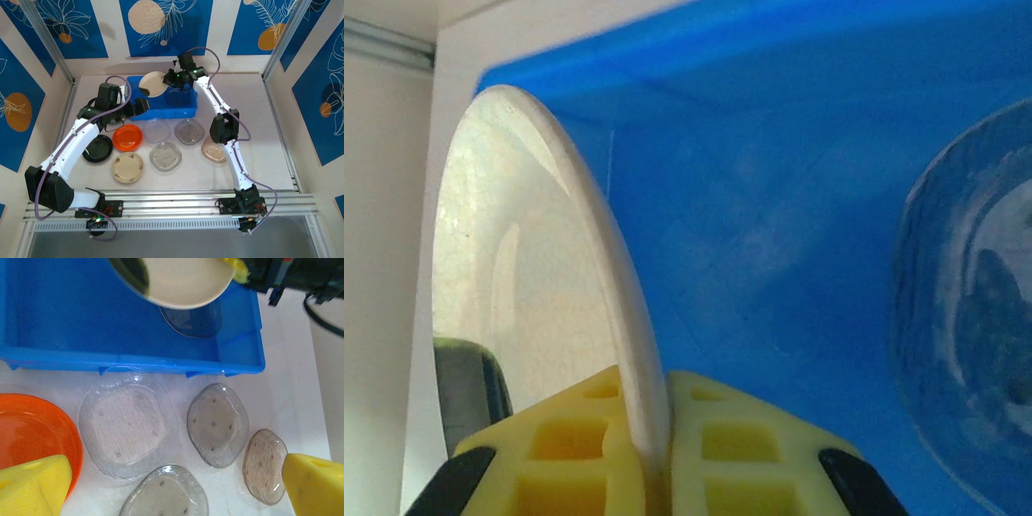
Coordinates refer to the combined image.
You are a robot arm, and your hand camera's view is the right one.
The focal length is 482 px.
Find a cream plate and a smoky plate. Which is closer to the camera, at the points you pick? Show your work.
Cream plate: at (543, 297), depth ≈ 14.5 cm
Smoky plate: at (970, 319), depth ≈ 17.7 cm
Depths: 14.5 < 17.7
Closer to the camera: cream plate
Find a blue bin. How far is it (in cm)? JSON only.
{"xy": [788, 149], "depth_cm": 23.3}
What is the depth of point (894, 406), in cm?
19.7
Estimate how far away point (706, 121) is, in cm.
26.5
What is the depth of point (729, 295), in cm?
25.4
